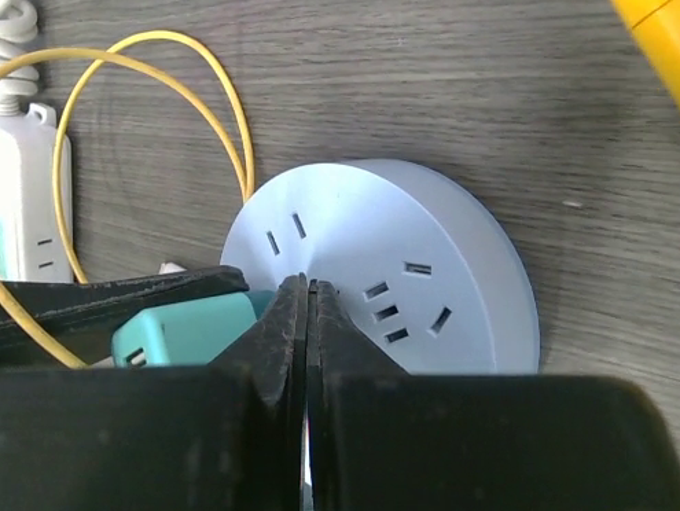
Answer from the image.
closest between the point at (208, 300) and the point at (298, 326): The point at (298, 326).
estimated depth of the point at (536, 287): 15.3 cm.
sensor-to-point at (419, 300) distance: 13.3 cm.
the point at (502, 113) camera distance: 14.4 cm.
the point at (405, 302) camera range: 13.6 cm.
